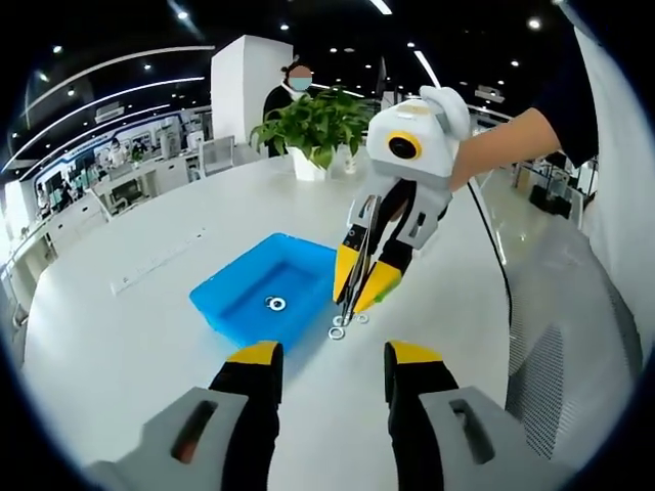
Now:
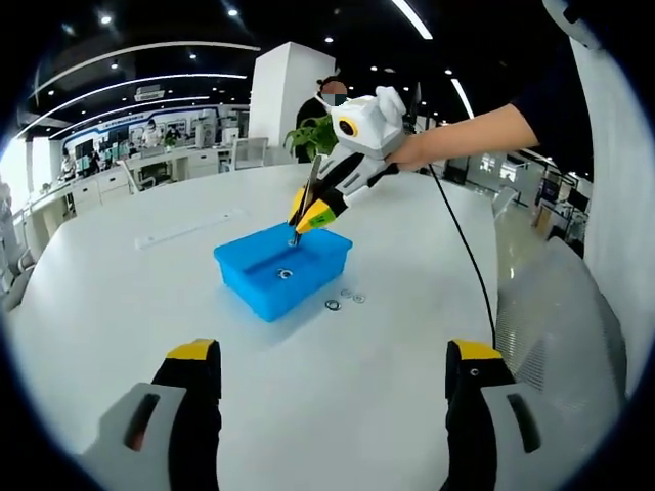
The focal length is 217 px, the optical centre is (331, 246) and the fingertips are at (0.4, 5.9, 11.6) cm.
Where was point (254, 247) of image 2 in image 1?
[236, 276]
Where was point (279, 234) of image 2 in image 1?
[264, 253]
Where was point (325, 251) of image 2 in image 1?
[317, 269]
